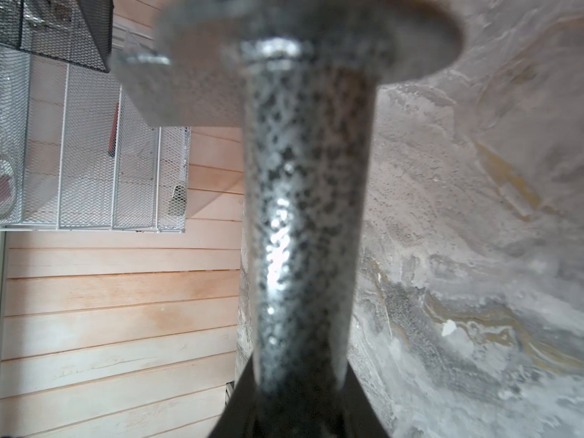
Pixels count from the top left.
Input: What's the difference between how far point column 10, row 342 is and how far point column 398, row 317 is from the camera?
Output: 10.9 inches.
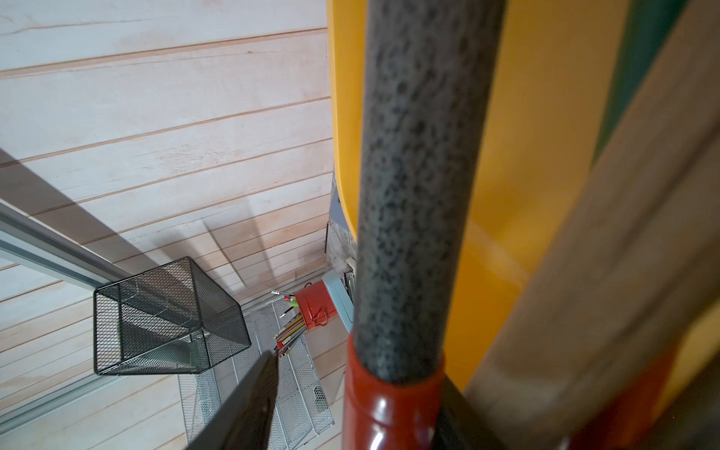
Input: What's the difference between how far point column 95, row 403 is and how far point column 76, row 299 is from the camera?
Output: 9.1 inches.
